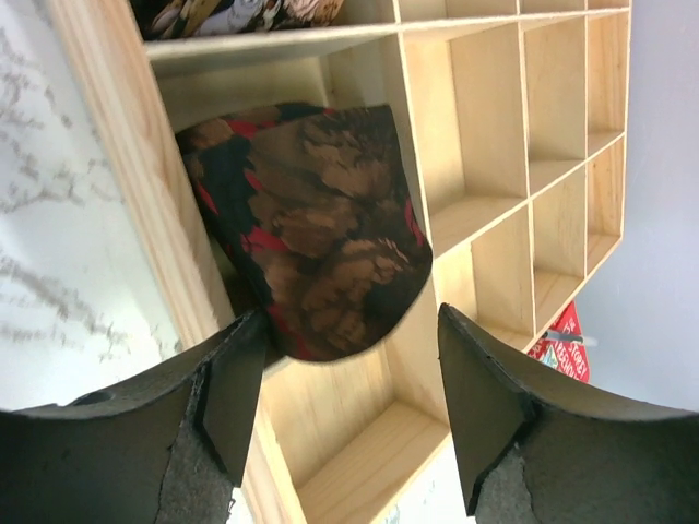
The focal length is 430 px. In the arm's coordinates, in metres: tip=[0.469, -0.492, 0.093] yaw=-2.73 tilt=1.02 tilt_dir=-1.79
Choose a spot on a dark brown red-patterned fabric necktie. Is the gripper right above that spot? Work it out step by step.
Dark brown red-patterned fabric necktie: at (299, 185)
Where the gripper would land: (350, 316)
Error right in the image ~ -0.021 m
Error up in the image ~ 0.044 m
Image right, in the arm's axes = (cos(yaw), sin(yaw)) = (cos(-2.73), sin(-2.73)) = (-0.916, -0.400)
Image up, in the arm's axes = (-sin(yaw), cos(yaw)) = (0.400, -0.916)
Move = error right * image right + error up * image up = -0.021 * (-0.916, -0.400) + 0.044 * (0.400, -0.916) = (0.037, -0.032) m
Goal = tip + move = (0.469, -0.492) + (0.037, -0.032) = (0.506, -0.524) m
Distance to move = sqrt(0.037**2 + (-0.032)**2) = 0.049 m
Lined up (within 0.02 m)? 0.049 >= 0.02, so no
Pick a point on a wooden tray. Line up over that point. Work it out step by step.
Wooden tray: at (506, 92)
Where the gripper would land: (350, 316)
Error right in the image ~ 0.155 m
Error up in the image ~ 0.110 m
Image right, in the arm's axes = (cos(yaw), sin(yaw)) = (cos(-2.73), sin(-2.73)) = (-0.916, -0.400)
Image up, in the arm's axes = (-sin(yaw), cos(yaw)) = (0.400, -0.916)
Move = error right * image right + error up * image up = 0.155 * (-0.916, -0.400) + 0.110 * (0.400, -0.916) = (-0.098, -0.163) m
Goal = tip + move = (0.469, -0.492) + (-0.098, -0.163) = (0.371, -0.655) m
Distance to move = sqrt((-0.098)**2 + (-0.163)**2) = 0.190 m
Already lined up (within 0.02 m)? 0.190 >= 0.02, so no
